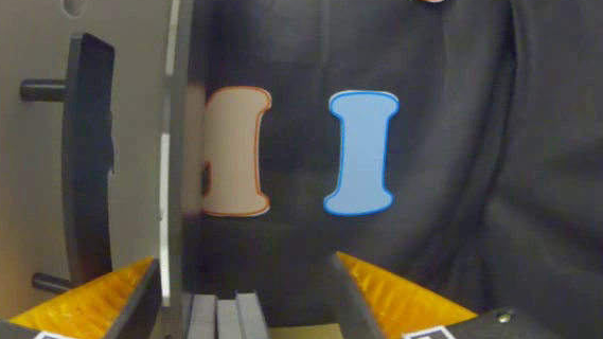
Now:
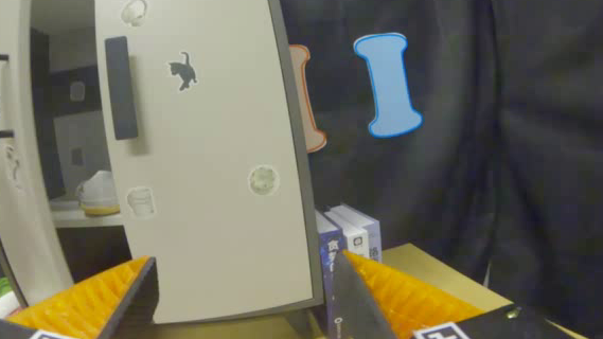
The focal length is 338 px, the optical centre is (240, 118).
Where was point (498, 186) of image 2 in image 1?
[462, 281]
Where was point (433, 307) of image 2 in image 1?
on the gripper
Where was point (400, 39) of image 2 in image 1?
[390, 101]
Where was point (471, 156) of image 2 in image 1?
[439, 247]
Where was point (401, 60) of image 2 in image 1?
[385, 127]
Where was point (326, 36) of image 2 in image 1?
[299, 82]
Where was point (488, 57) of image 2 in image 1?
[493, 136]
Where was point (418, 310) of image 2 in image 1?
on the gripper
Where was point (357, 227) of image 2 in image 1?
out of view
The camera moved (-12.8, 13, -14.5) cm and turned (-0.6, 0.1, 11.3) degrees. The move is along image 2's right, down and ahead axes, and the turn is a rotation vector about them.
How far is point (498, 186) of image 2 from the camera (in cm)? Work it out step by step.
In image 1: (462, 281)
Lens distortion: too large to triangulate
Estimated depth ≈ 85.8 cm
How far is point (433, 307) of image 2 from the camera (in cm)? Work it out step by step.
In image 1: it moves with the camera, so can't triangulate
Estimated depth ≈ 8.4 cm
